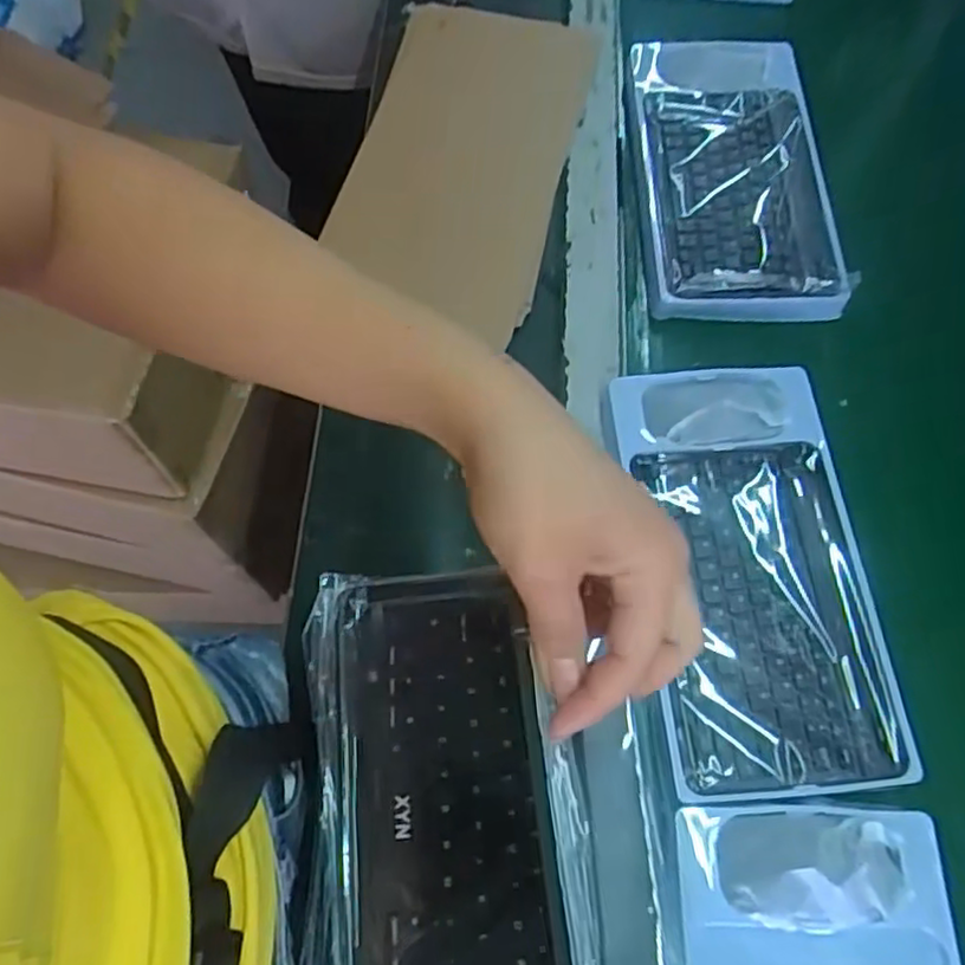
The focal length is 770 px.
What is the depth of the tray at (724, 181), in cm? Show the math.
Edge pixels: (738, 41), (738, 322)
True size ≈ 26.6 cm
Size in pixels = 322 - 41 = 281 px
Distance = focal length · true size / size in pixels = 770 · 26.6 / 281 = 72.9 cm
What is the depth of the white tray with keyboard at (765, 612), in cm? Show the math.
Edge pixels: (721, 368), (801, 796)
True size ≈ 32.5 cm
Size in pixels = √((801 - 721)² + (796 - 368)²) = 435 px
Distance = focal length · true size / size in pixels = 770 · 32.5 / 435 = 57.5 cm
